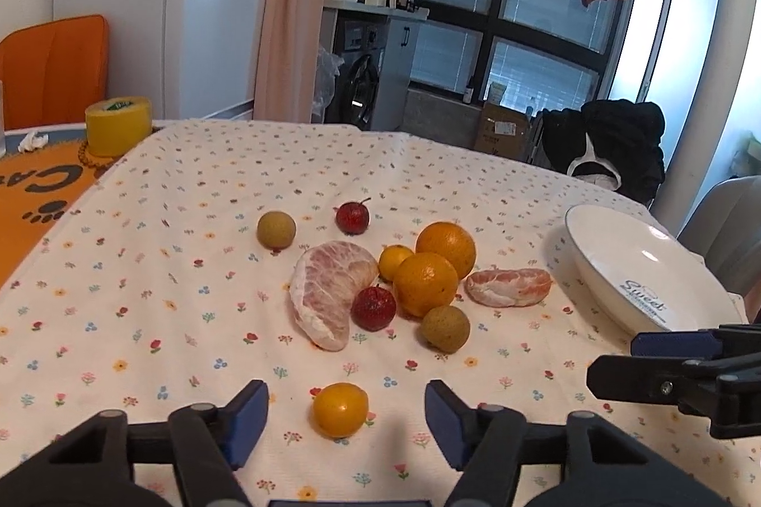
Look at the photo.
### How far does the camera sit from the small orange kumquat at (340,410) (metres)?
About 0.176 m.

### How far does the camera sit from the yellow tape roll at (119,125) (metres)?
About 0.374 m.

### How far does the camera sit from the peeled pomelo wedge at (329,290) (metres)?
About 0.240 m.

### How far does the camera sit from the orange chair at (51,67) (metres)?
About 0.718 m.

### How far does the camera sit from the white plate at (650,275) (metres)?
About 0.340 m.

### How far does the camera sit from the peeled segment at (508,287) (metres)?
About 0.265 m.

